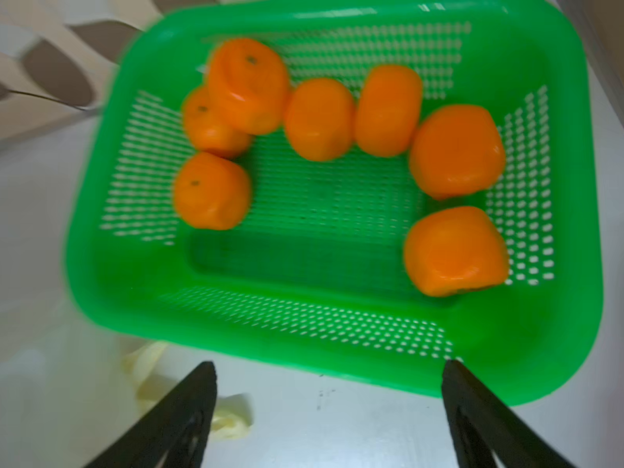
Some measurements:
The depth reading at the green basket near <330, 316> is 8.9in.
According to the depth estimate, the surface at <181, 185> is 10.5in from the camera.
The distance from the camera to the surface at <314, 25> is 8.7in.
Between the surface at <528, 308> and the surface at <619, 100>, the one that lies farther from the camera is the surface at <619, 100>.
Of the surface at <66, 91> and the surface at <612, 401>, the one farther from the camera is the surface at <66, 91>.
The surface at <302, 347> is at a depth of 6.8in.
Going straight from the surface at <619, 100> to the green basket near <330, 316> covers 13.9in.
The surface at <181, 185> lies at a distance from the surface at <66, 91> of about 10.6in.
